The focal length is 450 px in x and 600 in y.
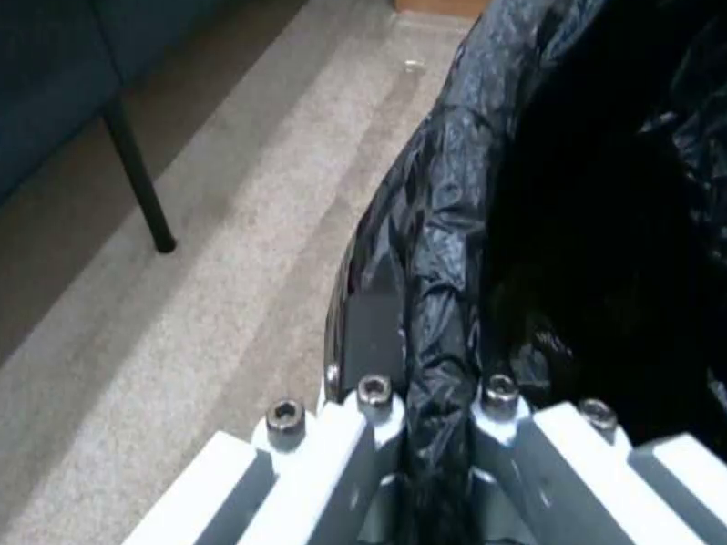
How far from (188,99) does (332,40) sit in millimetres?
318

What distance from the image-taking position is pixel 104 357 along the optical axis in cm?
54.0

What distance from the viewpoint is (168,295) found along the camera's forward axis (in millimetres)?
591

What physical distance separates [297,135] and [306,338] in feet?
1.13

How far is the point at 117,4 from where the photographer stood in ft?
1.58

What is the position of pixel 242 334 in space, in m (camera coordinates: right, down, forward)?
(-0.148, 0.057, 0.546)

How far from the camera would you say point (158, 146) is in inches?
30.98

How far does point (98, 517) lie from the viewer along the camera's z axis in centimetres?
43.3

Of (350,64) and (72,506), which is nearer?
(72,506)

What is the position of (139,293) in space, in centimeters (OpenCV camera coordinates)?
(-29.8, 2.2, 59.4)

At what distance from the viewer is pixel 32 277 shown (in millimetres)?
622

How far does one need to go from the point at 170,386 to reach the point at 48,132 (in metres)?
0.23

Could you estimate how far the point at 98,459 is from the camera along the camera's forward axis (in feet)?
1.53

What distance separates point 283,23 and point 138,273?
61.6 cm

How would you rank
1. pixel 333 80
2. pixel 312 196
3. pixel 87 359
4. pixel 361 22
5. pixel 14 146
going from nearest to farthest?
pixel 14 146 < pixel 87 359 < pixel 312 196 < pixel 333 80 < pixel 361 22

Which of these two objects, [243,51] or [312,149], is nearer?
[312,149]

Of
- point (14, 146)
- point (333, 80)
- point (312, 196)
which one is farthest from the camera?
point (333, 80)

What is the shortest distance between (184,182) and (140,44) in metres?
0.22

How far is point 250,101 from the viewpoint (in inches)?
33.49

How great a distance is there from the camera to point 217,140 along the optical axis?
30.84 inches

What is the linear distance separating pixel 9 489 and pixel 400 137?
2.057 feet

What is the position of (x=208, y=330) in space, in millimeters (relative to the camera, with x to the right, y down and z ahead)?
(-193, 54, 554)

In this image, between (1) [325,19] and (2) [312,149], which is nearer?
(2) [312,149]
